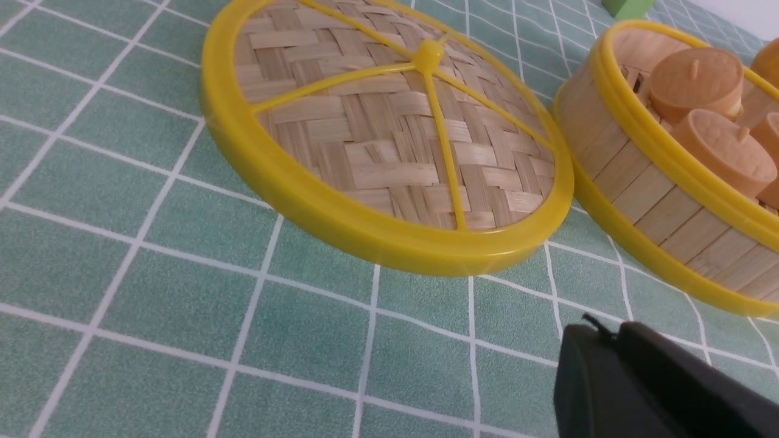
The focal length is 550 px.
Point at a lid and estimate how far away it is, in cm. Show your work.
Pixel: (389, 139)
Edges: (204, 43), (562, 222)
Size in pixels = sqrt((562 - 204)**2 + (222 - 43)**2) = 400 px
True size ~ 20.4 cm
Distance = focal length * true size / size in pixels = 550 * 20.4 / 400 = 28.1 cm
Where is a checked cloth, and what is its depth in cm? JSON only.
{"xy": [152, 292], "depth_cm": 19.5}
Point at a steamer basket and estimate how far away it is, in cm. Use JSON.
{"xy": [644, 194], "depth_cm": 31.1}
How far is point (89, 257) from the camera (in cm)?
19.5
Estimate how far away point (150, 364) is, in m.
0.180
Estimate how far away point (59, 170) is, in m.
0.212
